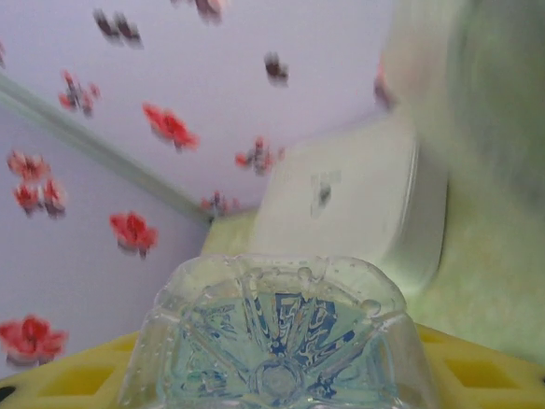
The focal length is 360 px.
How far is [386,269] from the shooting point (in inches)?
15.04

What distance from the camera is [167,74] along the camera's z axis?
55.3 centimetres

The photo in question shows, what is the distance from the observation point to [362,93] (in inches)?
19.05

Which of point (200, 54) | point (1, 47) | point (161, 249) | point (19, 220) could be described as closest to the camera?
point (200, 54)

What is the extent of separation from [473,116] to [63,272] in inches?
29.89

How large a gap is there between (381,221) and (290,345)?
338 millimetres

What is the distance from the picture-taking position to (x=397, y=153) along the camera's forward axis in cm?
43.4

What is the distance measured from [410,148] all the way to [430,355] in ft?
1.275

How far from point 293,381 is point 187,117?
0.606 metres

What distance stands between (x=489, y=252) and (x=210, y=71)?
16.89 inches

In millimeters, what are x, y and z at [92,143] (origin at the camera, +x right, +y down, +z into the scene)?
(-381, -130, 763)

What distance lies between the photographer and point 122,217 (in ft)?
2.621

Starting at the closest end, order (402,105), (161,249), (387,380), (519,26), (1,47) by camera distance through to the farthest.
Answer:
(387,380), (402,105), (519,26), (1,47), (161,249)

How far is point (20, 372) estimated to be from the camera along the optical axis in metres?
0.627

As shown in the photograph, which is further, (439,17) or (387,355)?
(439,17)

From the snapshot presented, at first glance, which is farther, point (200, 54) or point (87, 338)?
point (87, 338)

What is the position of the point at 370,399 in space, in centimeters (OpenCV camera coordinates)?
(1.9, 3.8, 7.1)

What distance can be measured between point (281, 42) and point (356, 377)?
448 millimetres

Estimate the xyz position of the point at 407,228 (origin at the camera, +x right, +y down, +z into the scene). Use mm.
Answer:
(142, 25, 382)

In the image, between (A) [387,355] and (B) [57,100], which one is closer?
(A) [387,355]

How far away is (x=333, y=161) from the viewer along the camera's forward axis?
0.514 metres

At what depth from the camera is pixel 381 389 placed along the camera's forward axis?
72 mm

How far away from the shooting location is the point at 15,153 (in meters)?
0.679
